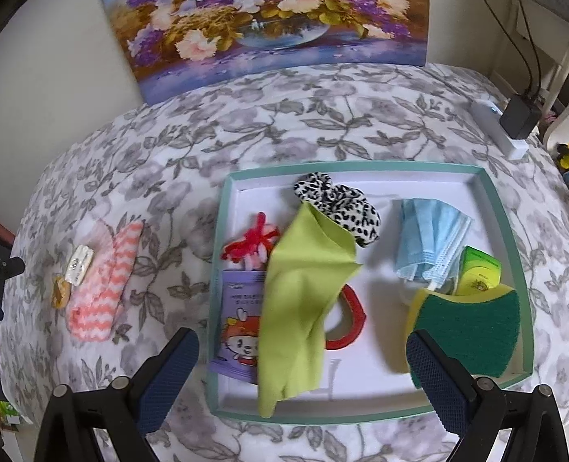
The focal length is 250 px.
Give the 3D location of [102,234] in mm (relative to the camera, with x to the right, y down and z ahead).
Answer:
(-256, -3, 284)

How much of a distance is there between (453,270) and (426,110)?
0.887 feet

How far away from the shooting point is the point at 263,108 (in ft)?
1.097

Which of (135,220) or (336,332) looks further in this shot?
(135,220)

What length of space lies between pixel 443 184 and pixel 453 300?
0.519 ft

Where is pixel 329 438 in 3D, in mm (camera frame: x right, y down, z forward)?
(35, 171, 152)

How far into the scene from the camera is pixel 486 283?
0.164 m

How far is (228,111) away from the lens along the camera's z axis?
0.366 metres

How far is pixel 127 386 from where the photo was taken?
0.195 ft

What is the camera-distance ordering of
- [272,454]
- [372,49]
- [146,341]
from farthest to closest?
[372,49]
[146,341]
[272,454]

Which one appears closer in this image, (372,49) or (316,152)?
(316,152)

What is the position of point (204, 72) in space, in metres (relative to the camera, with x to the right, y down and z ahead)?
(-0.163, -0.318, 0.408)

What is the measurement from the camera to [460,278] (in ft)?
0.565

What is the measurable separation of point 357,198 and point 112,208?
0.342 meters

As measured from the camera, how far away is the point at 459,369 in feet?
0.202

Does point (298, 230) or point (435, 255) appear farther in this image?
point (298, 230)

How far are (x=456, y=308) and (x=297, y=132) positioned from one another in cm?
27.2

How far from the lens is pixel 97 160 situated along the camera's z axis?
15.89 inches

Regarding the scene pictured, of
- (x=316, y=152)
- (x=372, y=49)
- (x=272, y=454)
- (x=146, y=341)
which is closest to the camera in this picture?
(x=272, y=454)

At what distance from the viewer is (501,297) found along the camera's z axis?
12.6 centimetres

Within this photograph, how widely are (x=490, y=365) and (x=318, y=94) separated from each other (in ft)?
1.315

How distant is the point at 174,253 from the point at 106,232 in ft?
0.409

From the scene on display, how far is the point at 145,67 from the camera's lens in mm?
373
